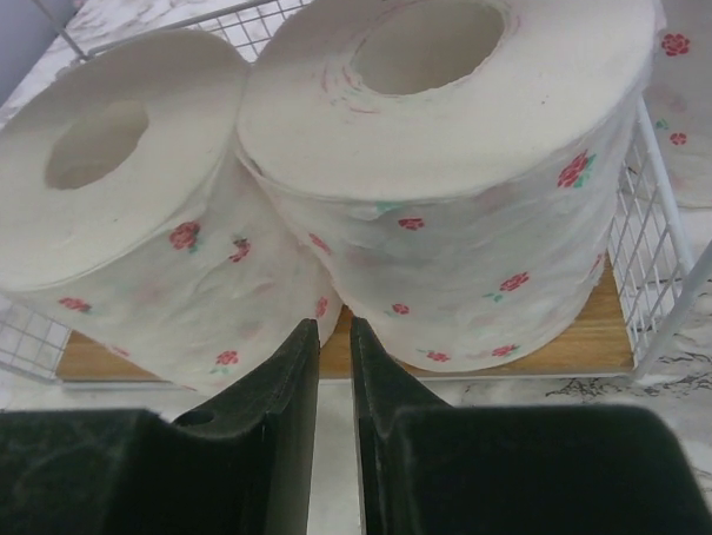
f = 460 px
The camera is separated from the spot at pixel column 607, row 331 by 0.19 m.
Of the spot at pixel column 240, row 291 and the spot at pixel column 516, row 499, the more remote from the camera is the spot at pixel column 240, row 291.
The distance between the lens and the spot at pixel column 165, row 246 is 0.13 m.
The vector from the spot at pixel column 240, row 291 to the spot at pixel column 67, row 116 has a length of 0.09 m.
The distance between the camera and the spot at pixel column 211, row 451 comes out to 0.04 m.
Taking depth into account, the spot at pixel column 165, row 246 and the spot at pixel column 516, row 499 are 0.12 m apart.
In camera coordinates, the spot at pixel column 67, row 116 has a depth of 0.17 m.
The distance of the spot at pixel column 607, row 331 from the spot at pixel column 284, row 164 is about 0.15 m.
